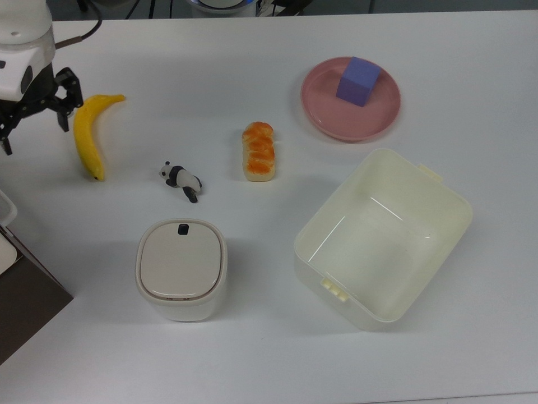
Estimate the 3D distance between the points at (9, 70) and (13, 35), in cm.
3.8
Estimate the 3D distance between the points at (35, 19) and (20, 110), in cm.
15.4
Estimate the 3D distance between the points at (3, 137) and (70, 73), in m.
0.13
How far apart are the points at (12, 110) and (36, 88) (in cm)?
6.4
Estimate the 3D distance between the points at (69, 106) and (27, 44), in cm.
18.2
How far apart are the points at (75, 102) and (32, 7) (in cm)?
21.1
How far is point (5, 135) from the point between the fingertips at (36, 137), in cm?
6.4
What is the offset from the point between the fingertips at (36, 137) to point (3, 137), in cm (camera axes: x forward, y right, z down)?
-6.3, -1.7, 0.9
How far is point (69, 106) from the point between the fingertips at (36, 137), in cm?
7.1
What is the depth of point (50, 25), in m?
0.58
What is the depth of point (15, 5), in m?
0.52
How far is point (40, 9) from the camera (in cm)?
55.0
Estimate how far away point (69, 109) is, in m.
0.73
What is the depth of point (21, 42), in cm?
55.5
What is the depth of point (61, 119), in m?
0.76
